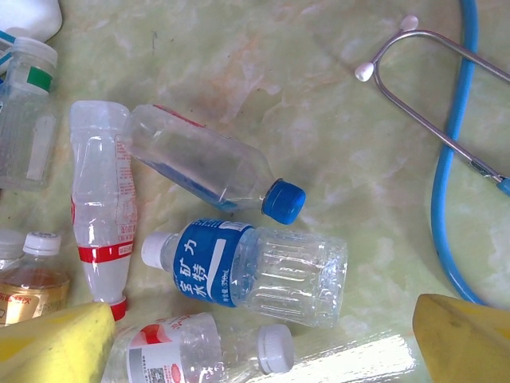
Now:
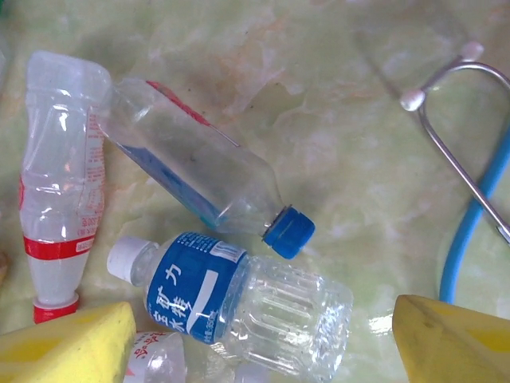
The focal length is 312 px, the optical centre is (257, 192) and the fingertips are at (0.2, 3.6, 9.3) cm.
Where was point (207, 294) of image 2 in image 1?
[218, 257]
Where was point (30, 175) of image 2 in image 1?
[78, 194]
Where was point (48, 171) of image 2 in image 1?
[90, 189]
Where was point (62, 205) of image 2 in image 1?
[104, 215]
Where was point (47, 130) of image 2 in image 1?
[87, 157]
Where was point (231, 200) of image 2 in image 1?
[227, 181]
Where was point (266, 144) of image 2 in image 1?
[258, 139]
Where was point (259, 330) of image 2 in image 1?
[266, 283]
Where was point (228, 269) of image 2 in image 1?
[234, 236]
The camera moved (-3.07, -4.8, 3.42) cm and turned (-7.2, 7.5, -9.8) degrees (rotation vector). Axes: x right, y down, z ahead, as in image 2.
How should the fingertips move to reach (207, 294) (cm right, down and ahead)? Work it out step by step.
Same point in image 1: (218, 257)
Lens distortion: small
Corrected for the turn = (218, 257) rotated by (7.2, -7.5, 9.8) degrees = (169, 207)
Disparity in y = 207 - 294 = -87 px
Pixels from centre = 207 - 192 = 15 px
Depth = (focal length * move down - pixels from centre * move ahead) / disparity = (312 * (-4.8) - 15 * 3.42) / (-87) = (-1497.6 - 51.3) / (-87) = -1548.9 / (-87) = 17.8 cm
Right of the camera = (x - centre x) * depth / focal length = (207 - 257) * 17.8 / 312 = -2.9 cm
Down from the camera = (y - centre y) * depth / focal length = (294 - 192) * 17.8 / 312 = 5.8 cm
From the fingertips = (right, down, depth) - fingertips = (-2.9, 5.8, 17.8) - (0.2, 3.6, 9.3) = (-3.1, 2.2, 8.5) cm
Would the fingertips close on that exact spot? no
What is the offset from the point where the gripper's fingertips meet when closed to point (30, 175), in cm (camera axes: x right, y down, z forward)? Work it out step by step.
Same point in image 1: (78, 194)
Lens distortion: small
Corrected for the turn = (78, 194) rotated by (7.2, -7.5, 9.8) degrees = (22, 115)
Disparity in y = 115 - 175 = -60 px
Pixels from centre = 115 - 192 = -77 px
Depth = (focal length * move down - pixels from centre * move ahead) / disparity = (312 * (-4.8) - (-77) * 3.42) / (-60) = (-1497.6 - (-263.34)) / (-60) = -1234.26 / (-60) = 20.6 cm
Right of the camera: about -15.2 cm
Down from the camera: about -1.1 cm
From the fingertips = (right, down, depth) - fingertips = (-15.2, -1.1, 20.6) - (0.2, 3.6, 9.3) = (-15.4, -4.7, 11.3) cm
Would the fingertips close on that exact spot? no
